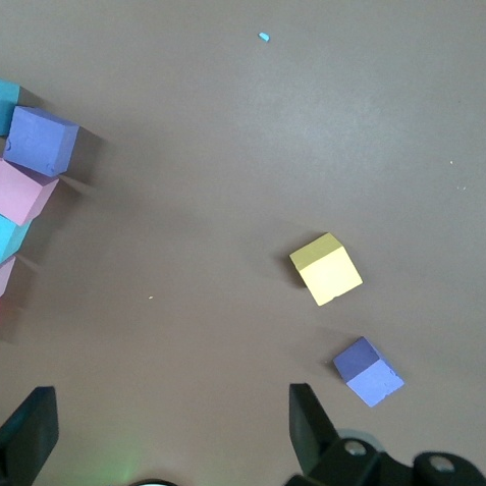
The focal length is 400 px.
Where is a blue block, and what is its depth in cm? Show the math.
Location: (40, 143)
Edges: (9, 132), (72, 150)
Size in the image = sqrt((72 - 9)**2 + (150 - 132)**2) = 66 px
Real size ~ 7.2 cm
Depth = focal length * real size / size in the image = 400 * 7.2 / 66 = 43.6 cm
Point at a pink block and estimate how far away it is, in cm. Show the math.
Location: (15, 191)
Edges: (3, 215), (27, 168)
Size in the image = sqrt((27 - 3)**2 + (215 - 168)**2) = 53 px
Real size ~ 6.5 cm
Depth = focal length * real size / size in the image = 400 * 6.5 / 53 = 49.1 cm
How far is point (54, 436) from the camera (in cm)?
15.1
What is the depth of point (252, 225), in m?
0.53
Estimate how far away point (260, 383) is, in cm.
61.5
